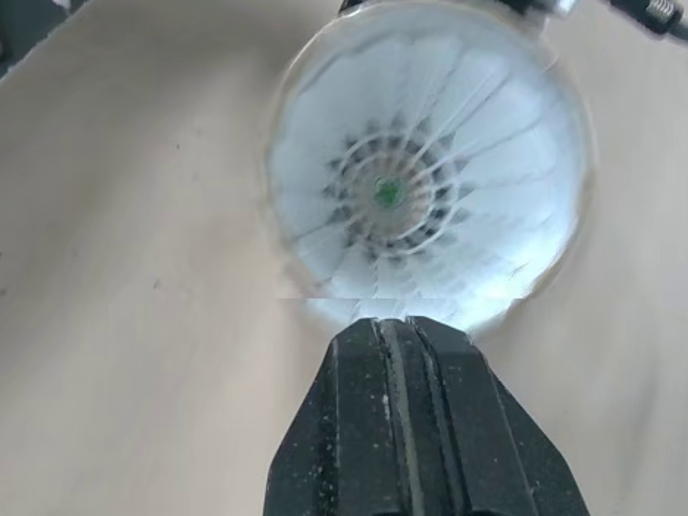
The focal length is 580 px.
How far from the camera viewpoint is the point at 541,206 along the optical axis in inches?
5.97

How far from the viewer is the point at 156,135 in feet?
0.875

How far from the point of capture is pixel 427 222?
0.166 m

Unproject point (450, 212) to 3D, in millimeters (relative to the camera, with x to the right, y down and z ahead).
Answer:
(30, -13, 163)

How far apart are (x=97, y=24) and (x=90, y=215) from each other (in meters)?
0.104

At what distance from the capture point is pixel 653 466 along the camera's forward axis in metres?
0.283

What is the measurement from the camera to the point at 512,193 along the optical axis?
156mm

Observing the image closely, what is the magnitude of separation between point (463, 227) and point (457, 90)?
0.038m

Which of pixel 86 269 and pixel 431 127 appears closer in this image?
pixel 431 127

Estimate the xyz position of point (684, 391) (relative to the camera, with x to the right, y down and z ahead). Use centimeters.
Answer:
(18.6, 7.3, 31.1)

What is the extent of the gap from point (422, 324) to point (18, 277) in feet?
0.630

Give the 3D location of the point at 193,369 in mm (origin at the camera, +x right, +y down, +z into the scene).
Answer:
(-60, 45, 229)

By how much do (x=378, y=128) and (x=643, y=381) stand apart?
0.234 meters

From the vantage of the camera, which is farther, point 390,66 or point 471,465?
point 390,66

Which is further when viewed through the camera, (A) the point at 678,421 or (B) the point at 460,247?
(A) the point at 678,421

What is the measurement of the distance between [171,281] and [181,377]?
0.041 metres

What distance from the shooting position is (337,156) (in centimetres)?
16.1

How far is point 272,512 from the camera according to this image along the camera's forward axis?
58mm

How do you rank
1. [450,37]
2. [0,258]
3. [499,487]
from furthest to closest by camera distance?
[0,258] > [450,37] > [499,487]

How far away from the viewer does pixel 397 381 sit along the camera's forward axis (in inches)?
2.78

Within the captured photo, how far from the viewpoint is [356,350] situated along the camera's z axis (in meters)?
0.076

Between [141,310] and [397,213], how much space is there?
122mm

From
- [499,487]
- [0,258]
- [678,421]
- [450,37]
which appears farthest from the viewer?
[678,421]
